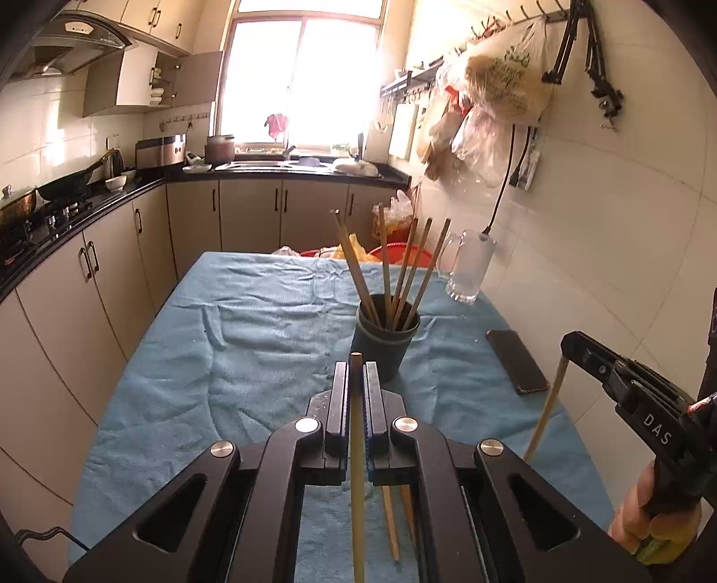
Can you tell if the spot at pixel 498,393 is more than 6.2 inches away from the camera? Yes.
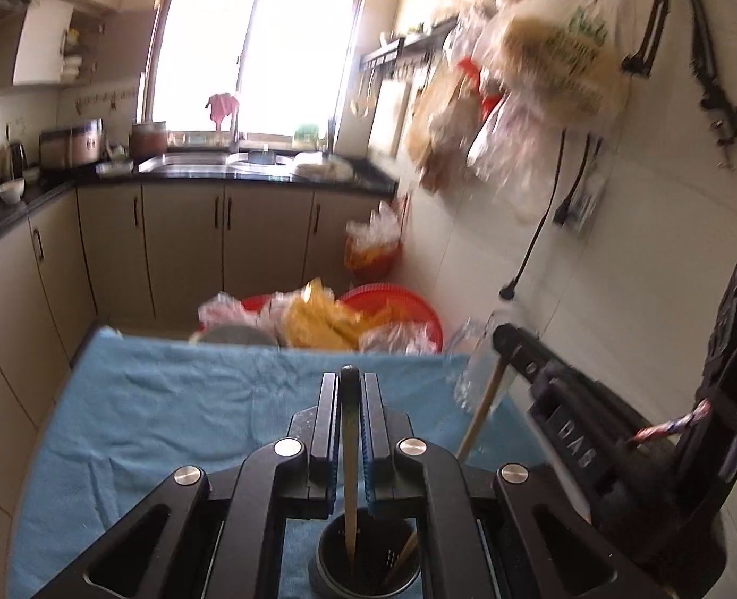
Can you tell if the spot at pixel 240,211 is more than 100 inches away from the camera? No.
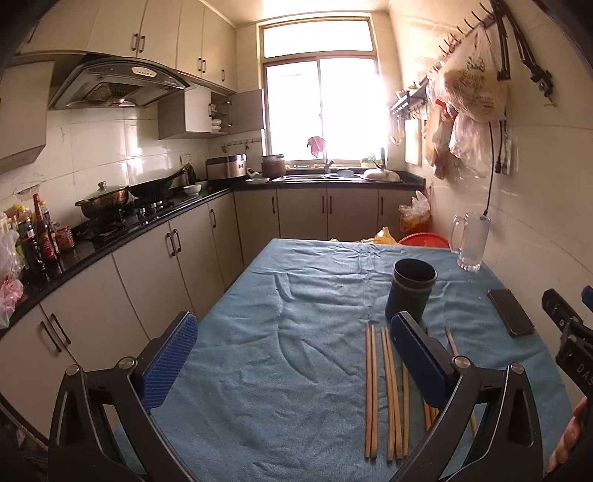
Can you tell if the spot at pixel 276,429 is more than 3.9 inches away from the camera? Yes.
